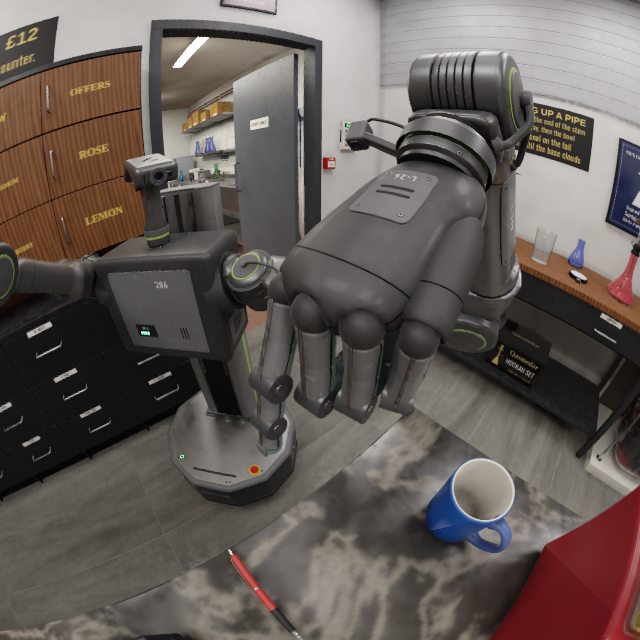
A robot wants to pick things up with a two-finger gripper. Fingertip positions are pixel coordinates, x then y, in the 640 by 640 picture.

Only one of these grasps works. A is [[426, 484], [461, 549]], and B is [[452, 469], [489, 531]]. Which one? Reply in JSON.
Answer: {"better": "B", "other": "slips"}

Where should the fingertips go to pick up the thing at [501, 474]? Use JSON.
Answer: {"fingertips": [[449, 472], [495, 526]]}

